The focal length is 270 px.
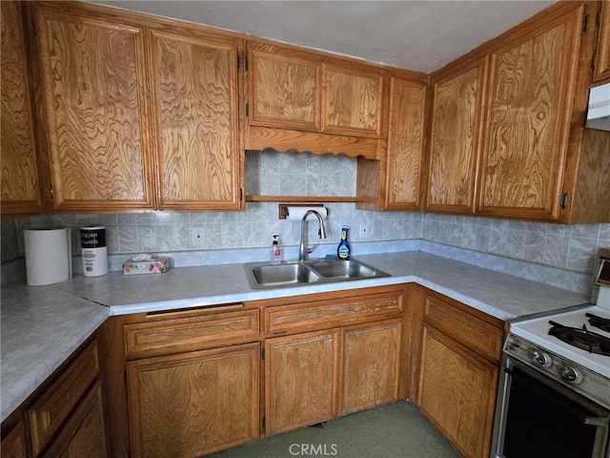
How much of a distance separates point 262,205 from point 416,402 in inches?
65.3

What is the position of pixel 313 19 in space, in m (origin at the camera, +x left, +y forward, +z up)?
(-0.04, 1.33, 1.04)

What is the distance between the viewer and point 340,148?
1.73m

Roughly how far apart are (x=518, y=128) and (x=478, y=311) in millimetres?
943

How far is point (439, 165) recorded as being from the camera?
1841mm

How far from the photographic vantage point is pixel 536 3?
1.18m

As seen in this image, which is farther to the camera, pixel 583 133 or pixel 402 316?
pixel 402 316

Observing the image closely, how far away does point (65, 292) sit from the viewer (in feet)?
4.17

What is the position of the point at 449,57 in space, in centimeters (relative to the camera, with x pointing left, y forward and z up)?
(-90, 167, 107)

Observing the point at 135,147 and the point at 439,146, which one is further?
the point at 439,146

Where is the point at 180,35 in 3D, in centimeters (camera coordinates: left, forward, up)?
(63, 137, 98)

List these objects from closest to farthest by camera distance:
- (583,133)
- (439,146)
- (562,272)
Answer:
1. (583,133)
2. (562,272)
3. (439,146)

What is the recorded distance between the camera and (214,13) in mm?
1301

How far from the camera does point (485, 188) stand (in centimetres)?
154

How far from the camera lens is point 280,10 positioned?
1270 mm

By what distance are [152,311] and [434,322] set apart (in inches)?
59.9

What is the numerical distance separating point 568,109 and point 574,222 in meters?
0.49

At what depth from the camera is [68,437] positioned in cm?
89

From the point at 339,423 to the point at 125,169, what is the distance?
1.92m

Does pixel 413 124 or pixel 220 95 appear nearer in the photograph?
pixel 220 95

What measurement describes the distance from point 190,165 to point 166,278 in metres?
0.65

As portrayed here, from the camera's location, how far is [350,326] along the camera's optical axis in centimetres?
159

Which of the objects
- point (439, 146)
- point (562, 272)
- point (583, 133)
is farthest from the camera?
point (439, 146)
